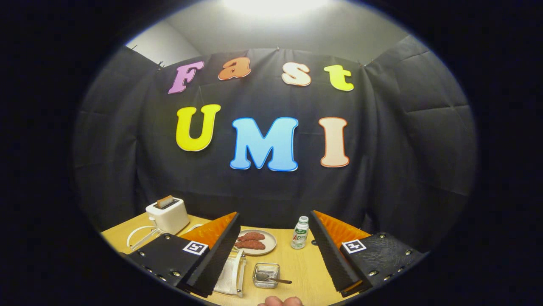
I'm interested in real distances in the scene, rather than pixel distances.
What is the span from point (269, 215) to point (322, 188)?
0.33 m

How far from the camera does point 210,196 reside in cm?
69.4

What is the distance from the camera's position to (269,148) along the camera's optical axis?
2.197 ft

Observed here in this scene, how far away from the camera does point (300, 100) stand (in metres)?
0.65

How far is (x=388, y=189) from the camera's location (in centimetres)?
56.0

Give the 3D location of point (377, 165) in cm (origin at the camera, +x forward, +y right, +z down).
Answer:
(62.9, 56.8, 4.8)

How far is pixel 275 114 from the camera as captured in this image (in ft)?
2.16

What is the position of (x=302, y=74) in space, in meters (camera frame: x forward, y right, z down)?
(0.637, 0.148, -0.544)

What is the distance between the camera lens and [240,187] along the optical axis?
68.7 cm

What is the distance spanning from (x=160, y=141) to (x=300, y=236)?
1.02 metres

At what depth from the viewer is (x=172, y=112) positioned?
66.5 centimetres

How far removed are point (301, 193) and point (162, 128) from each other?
3.231 ft

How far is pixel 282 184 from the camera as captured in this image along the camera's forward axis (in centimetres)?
68.2

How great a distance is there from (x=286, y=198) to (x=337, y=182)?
0.28m
